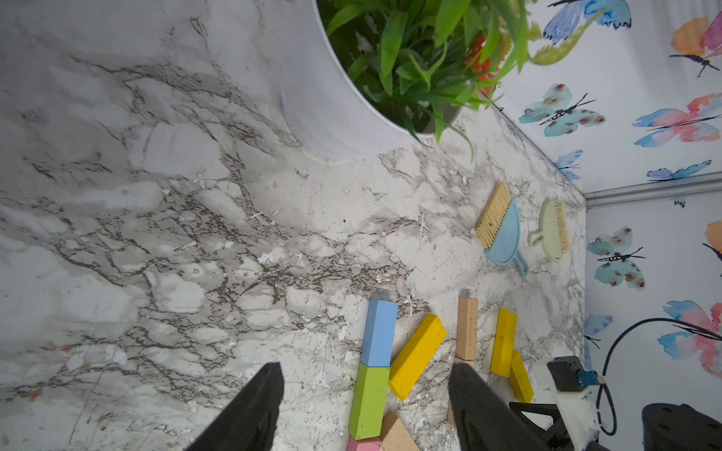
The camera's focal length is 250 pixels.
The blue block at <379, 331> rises 1.6 cm from the table.
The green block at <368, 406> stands 1.7 cm high.
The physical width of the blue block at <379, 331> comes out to 3.1 cm.
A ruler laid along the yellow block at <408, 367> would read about 9.3 cm.
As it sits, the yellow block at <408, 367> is 1.6 cm tall.
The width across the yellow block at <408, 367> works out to 3.4 cm.
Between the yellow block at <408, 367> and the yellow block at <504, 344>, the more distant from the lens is the yellow block at <504, 344>.
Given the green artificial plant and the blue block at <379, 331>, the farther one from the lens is the blue block.
